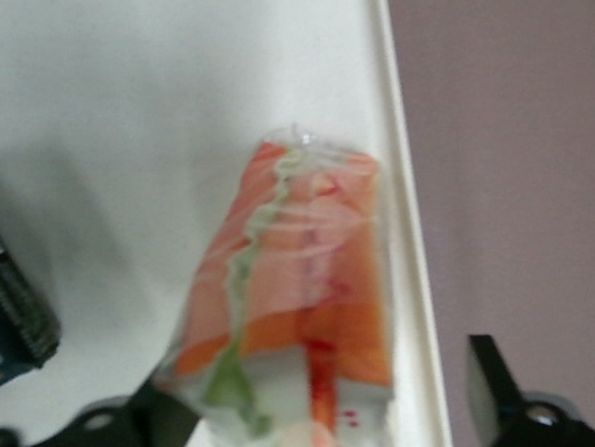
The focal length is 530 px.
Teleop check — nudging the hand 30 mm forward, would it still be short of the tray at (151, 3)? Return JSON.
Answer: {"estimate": true}
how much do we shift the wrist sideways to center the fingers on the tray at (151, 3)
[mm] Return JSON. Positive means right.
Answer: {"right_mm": -75}
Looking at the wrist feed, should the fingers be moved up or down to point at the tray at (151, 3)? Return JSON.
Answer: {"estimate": "up"}
